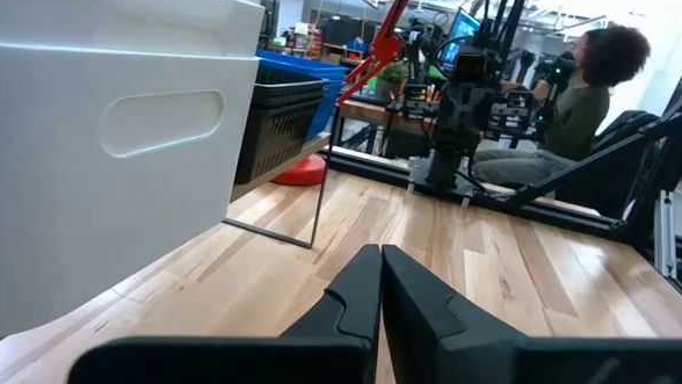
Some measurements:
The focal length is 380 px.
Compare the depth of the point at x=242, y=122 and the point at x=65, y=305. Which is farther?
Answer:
Of the point at x=242, y=122 and the point at x=65, y=305, the camera is farther from the point at x=242, y=122.
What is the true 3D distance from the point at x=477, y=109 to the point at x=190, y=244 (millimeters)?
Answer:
A straight line from the point at x=477, y=109 to the point at x=190, y=244 would be 490 millimeters long.
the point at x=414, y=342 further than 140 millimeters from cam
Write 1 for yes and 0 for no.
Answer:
0
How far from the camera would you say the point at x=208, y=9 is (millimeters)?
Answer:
Measured from the camera, the point at x=208, y=9 is 125 millimeters away.
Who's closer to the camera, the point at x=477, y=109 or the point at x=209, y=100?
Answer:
Looking at the point at x=477, y=109 and the point at x=209, y=100, what sits nearer the lens is the point at x=209, y=100.
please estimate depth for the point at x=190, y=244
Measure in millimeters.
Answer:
The camera is separated from the point at x=190, y=244 by 443 millimeters.
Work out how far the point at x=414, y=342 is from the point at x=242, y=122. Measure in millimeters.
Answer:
As the crow flies, the point at x=414, y=342 to the point at x=242, y=122 is 127 millimeters.
